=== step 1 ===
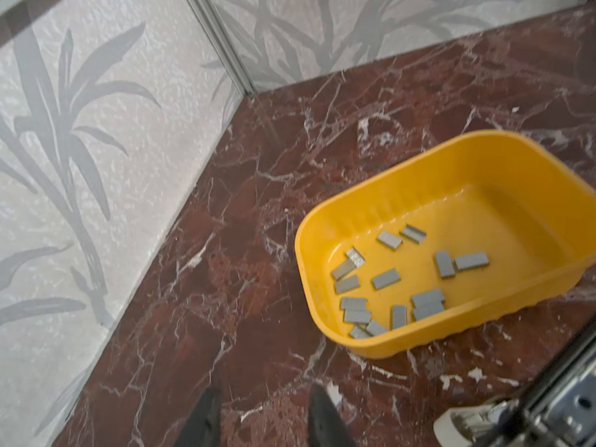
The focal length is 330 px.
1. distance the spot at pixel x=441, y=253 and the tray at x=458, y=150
104 mm
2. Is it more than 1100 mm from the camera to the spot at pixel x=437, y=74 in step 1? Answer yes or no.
no
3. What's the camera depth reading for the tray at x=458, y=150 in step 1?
371 mm
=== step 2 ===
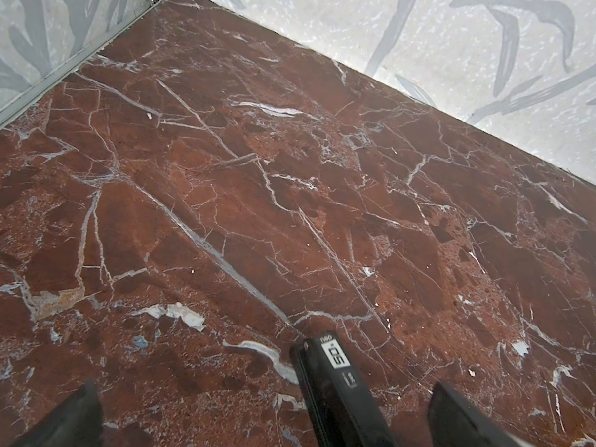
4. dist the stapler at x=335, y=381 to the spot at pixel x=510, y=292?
280 mm
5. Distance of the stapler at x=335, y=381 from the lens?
233 mm
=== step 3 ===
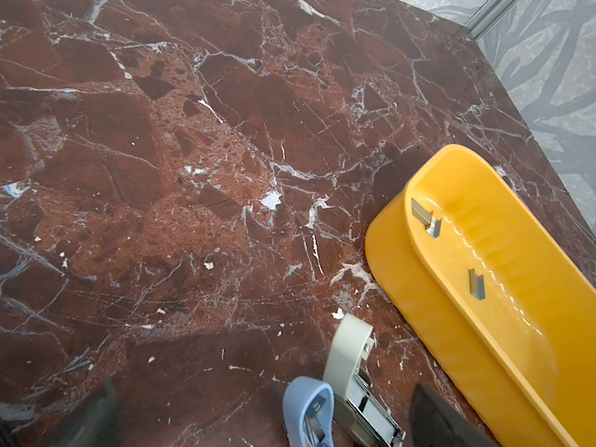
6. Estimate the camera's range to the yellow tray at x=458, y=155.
329 mm
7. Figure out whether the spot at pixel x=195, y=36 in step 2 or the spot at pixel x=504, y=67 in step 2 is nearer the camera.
the spot at pixel x=195, y=36 in step 2
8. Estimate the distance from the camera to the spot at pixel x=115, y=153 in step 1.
553 mm
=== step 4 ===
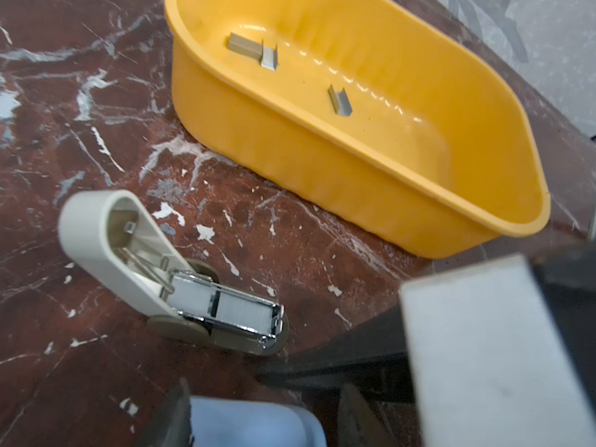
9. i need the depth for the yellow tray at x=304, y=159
181 mm
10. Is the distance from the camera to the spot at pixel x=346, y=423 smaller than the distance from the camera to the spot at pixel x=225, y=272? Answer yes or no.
yes
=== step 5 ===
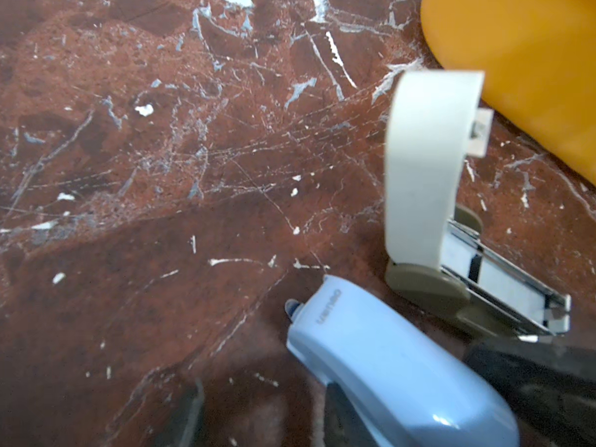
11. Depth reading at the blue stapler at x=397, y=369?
87 mm
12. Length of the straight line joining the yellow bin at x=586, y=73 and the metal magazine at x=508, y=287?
81 mm
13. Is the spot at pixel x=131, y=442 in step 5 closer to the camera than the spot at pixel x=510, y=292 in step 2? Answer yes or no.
yes
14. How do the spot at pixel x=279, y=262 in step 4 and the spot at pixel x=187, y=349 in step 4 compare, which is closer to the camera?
the spot at pixel x=187, y=349 in step 4
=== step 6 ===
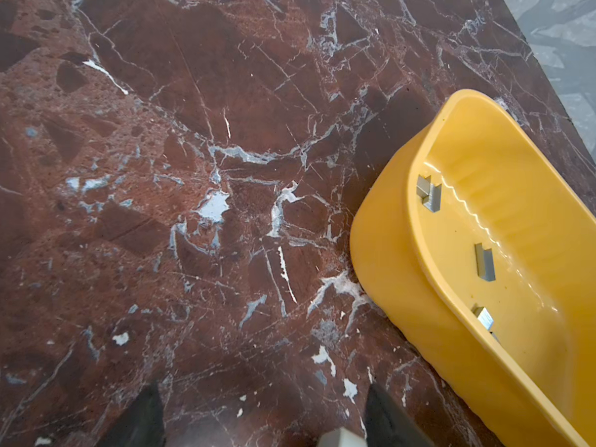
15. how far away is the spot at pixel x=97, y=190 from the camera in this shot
155 mm
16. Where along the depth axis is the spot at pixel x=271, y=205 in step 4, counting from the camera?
207 mm
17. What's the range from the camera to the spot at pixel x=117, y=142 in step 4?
179 mm
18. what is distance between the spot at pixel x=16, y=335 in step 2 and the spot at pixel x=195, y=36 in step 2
412 mm
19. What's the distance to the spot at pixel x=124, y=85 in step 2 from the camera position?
359 mm
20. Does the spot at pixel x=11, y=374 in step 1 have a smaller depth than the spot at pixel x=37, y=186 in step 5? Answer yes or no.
no
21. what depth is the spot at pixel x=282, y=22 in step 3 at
391 mm
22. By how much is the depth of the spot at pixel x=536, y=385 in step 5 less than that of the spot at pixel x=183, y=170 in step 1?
597 mm
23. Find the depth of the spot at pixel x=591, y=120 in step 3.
626 mm
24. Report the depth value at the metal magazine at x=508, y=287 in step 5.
122 mm
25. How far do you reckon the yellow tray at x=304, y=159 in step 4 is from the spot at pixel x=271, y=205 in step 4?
40 mm
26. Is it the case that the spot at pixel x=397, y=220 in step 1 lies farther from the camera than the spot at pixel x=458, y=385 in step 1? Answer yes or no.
yes
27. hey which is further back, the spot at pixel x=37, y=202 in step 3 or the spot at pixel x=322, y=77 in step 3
the spot at pixel x=322, y=77 in step 3
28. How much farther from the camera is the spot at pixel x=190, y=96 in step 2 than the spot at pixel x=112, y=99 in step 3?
153 mm
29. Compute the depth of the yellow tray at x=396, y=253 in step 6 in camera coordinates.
182 mm
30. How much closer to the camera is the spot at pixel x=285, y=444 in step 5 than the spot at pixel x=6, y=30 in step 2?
210 mm
